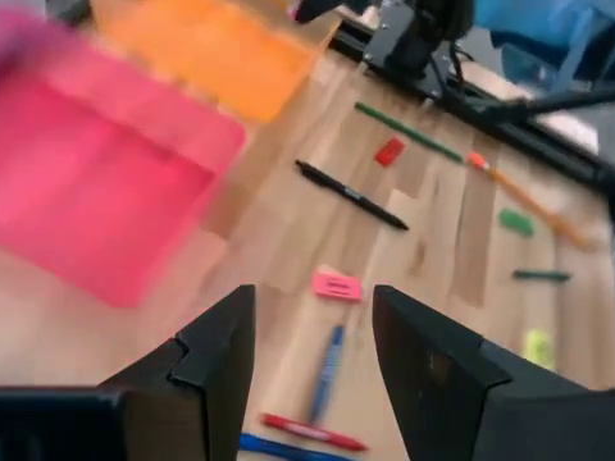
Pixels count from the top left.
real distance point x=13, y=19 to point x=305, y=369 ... 40.3 cm
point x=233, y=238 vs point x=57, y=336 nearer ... point x=57, y=336
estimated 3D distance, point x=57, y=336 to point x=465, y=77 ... 64.2 cm
